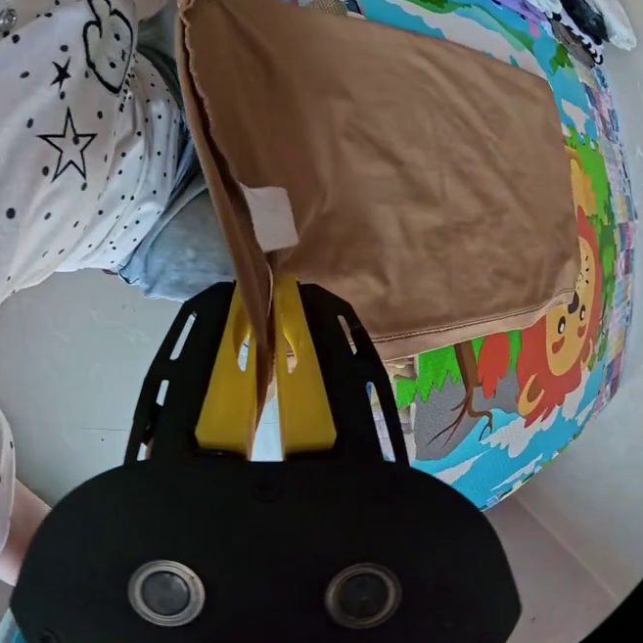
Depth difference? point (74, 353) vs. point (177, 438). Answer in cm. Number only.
106
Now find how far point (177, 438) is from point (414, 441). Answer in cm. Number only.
52
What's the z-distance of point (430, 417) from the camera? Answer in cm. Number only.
48
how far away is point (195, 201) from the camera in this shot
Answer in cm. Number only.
50
